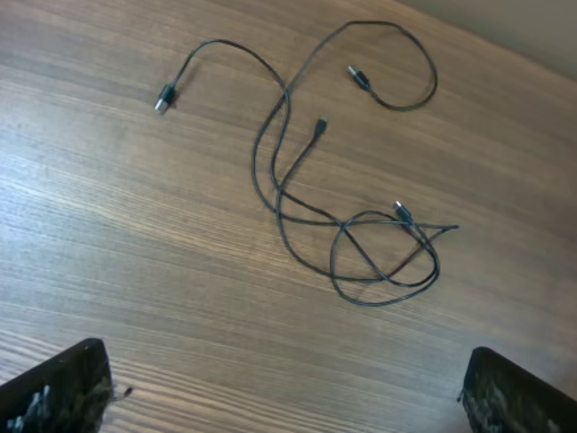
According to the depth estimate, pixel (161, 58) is 47.1 centimeters from the camera.
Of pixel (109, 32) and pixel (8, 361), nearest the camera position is pixel (8, 361).
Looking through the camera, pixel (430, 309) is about 48.9 centimeters away.
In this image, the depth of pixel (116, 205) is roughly 43.3 centimeters.
